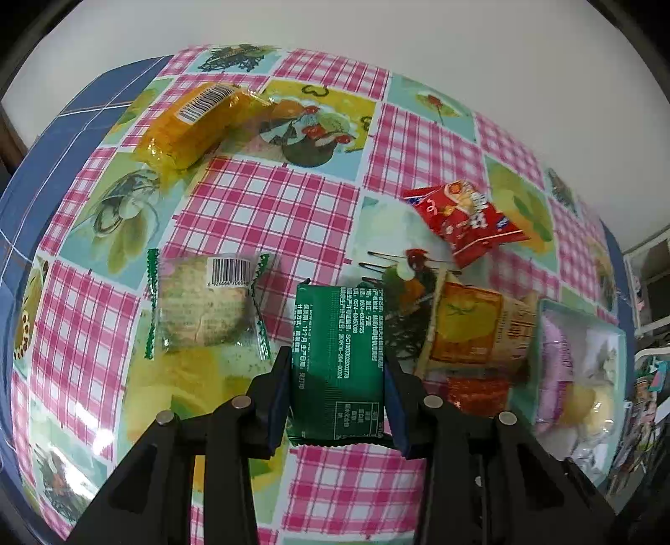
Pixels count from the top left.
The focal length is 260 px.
Pulling the yellow packet at (480, 332) toward the side edge of the photo it's farthest from: left or right?

left

Would pushing the yellow packet at (480, 332) to the left, as seen from the camera, move it toward the green packet at (338, 328)?

yes

